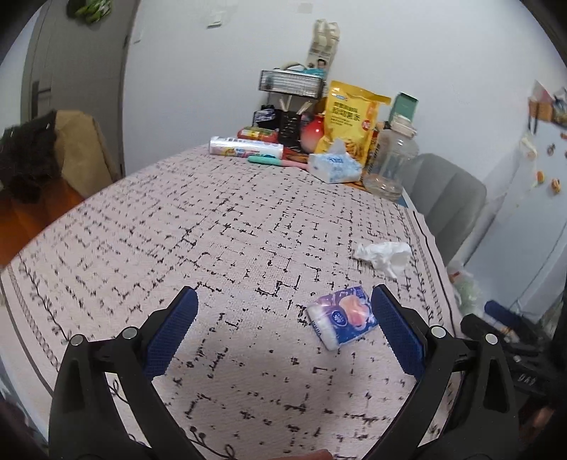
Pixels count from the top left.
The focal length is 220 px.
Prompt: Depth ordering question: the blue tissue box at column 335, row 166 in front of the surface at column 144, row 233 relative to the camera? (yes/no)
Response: No.

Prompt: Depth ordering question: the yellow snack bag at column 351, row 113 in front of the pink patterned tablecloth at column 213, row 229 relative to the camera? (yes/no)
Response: No.

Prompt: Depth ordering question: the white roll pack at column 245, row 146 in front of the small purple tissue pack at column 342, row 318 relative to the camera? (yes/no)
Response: No.

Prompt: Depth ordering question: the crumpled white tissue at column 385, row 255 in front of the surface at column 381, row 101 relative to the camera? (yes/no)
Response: Yes.

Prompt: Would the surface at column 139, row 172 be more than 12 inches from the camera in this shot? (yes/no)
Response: Yes.

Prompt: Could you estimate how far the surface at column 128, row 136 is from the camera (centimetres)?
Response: 127.1 centimetres.

